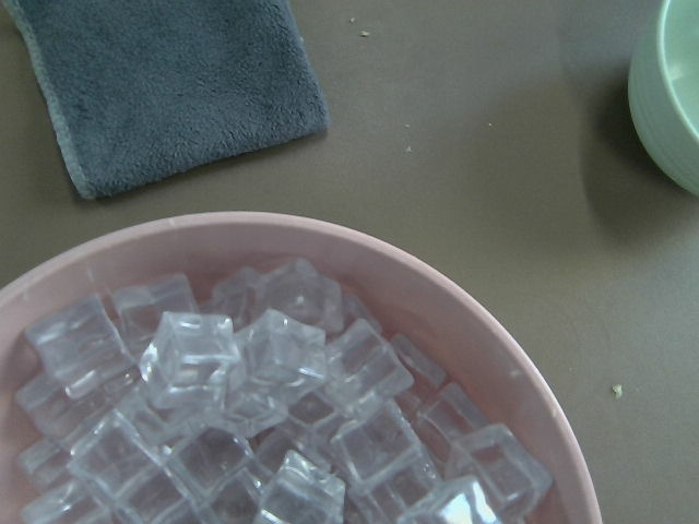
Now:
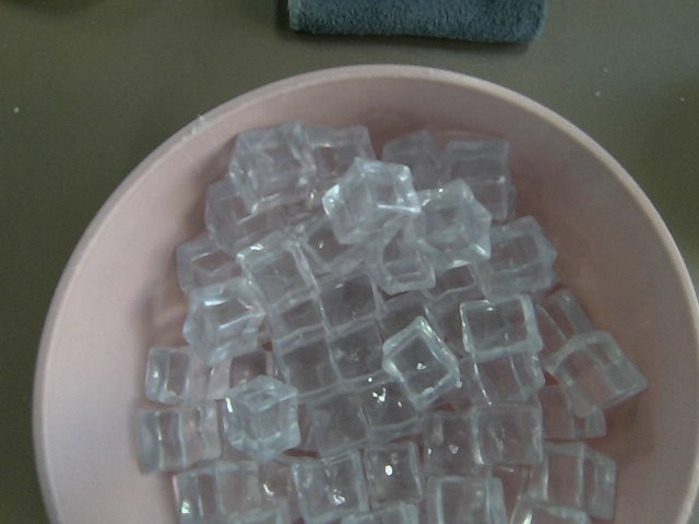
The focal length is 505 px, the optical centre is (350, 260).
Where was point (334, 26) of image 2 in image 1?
[128, 183]
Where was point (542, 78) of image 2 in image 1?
[350, 154]
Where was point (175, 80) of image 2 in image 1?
out of view
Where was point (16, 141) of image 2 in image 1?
out of view
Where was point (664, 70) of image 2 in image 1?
[462, 105]
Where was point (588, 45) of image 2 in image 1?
[382, 110]
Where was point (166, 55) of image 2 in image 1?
out of view
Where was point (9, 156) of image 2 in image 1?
out of view
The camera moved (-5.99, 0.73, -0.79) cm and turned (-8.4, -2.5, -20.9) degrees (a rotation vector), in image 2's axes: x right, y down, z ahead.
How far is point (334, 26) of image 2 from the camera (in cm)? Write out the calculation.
Same point in image 1: (128, 183)
Lens distortion: small
Corrected for the turn = (128, 183) rotated by (8.4, 2.5, 20.9) degrees = (201, 35)
Disparity in x = 201 - 334 = -133 px
Pixels from centre = 201 - 350 = -149 px
Depth = (focal length * move right - pixels from centre * move ahead) / disparity = (505 * (-5.99) - (-149) * (-0.79)) / (-133) = (-3024.95 - 117.71) / (-133) = -3142.66 / (-133) = 23.6 cm
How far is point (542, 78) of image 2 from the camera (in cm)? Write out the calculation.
Same point in image 1: (350, 154)
Lens distortion: small
Corrected for the turn = (350, 154) rotated by (8.4, 2.5, 20.9) degrees = (425, 86)
Disparity in x = 425 - 542 = -117 px
Pixels from centre = 425 - 350 = 75 px
Depth = (focal length * move right - pixels from centre * move ahead) / disparity = (505 * (-5.99) - 75 * (-0.79)) / (-117) = (-3024.95 - (-59.25)) / (-117) = -2965.7 / (-117) = 25.3 cm
